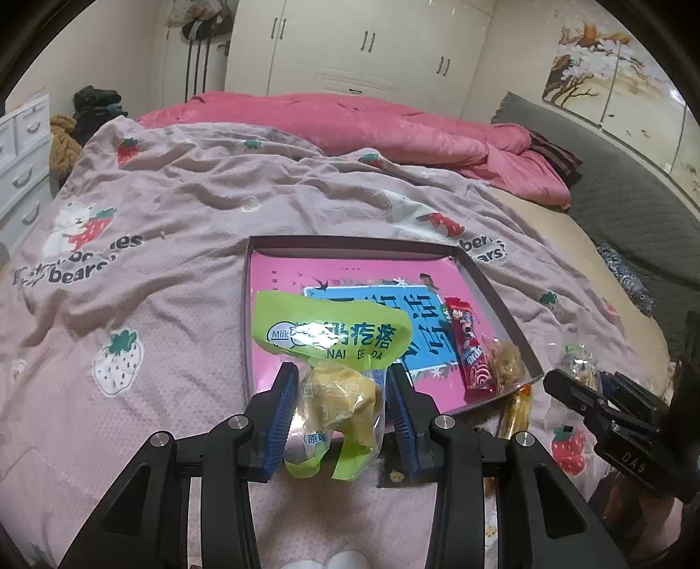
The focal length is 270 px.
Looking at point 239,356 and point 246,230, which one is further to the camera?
point 246,230

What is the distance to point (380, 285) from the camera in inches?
12.70

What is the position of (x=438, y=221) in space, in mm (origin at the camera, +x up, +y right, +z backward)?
(107, 148, -435)

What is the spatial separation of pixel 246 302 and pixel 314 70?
253.6cm

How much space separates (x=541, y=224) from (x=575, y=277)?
0.400 m

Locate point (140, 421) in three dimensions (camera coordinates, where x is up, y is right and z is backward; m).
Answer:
(-0.102, -0.161, -0.142)

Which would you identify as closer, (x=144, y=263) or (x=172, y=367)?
(x=172, y=367)

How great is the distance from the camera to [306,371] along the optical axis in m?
0.105

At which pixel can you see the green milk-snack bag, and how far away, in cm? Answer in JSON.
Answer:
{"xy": [333, 351], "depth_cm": 11.2}

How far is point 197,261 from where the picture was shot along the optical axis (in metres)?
0.267

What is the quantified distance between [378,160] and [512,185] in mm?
730

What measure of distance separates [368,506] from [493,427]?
0.480ft

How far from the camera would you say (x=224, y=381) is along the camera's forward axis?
0.636 ft

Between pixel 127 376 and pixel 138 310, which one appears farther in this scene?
pixel 138 310

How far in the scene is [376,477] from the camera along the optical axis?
16.7 cm

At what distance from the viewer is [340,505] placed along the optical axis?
14.6cm

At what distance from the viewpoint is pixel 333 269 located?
322 millimetres

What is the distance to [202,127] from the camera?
1.485 feet
